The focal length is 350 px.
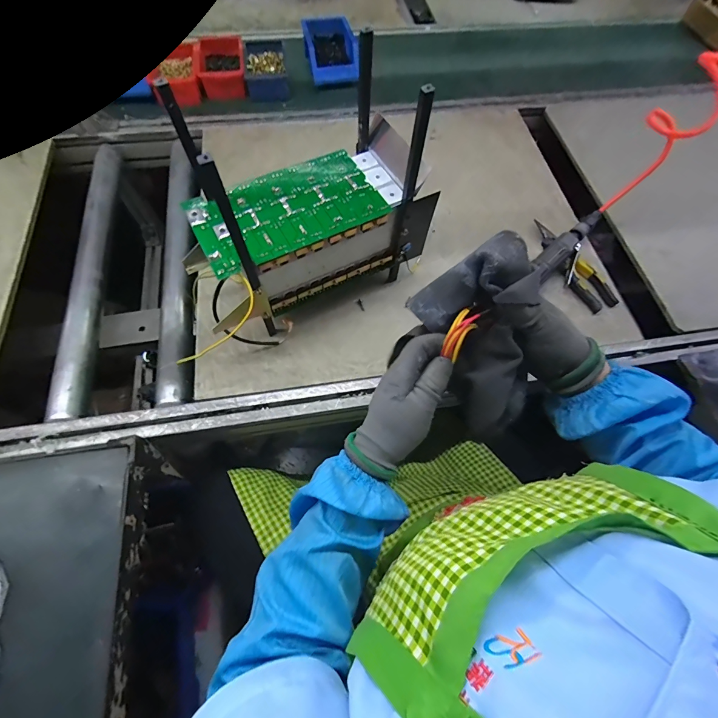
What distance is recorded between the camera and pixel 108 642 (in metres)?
0.362

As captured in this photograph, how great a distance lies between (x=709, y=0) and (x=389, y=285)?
1197mm

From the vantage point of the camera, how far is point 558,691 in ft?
0.492

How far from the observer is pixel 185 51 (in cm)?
77.2

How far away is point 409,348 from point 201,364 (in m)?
0.325

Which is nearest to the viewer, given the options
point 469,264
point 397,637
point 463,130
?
point 397,637

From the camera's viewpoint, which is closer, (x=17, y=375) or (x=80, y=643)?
(x=80, y=643)

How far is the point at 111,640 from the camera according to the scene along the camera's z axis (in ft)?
1.193

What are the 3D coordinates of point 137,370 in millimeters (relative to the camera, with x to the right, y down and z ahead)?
(-500, 27, 791)

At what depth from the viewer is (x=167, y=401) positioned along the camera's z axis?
506 mm

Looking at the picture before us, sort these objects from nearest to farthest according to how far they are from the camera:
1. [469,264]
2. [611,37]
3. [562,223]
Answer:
1. [469,264]
2. [562,223]
3. [611,37]

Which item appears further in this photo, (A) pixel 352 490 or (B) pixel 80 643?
(B) pixel 80 643

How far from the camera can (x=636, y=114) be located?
0.791 meters

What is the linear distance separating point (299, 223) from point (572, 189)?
0.625 m

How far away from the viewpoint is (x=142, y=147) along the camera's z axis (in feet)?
2.462

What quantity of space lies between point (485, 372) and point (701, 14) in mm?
1368

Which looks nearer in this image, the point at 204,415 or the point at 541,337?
the point at 541,337

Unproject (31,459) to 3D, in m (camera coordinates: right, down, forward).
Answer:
(-0.413, 0.127, 0.441)

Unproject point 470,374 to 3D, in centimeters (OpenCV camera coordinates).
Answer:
(11.0, 1.5, 34.6)

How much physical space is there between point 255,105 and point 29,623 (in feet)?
3.079

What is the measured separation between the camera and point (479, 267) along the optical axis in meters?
0.318

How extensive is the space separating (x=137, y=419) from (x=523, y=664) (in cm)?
49.7

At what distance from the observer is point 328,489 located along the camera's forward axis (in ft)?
1.031
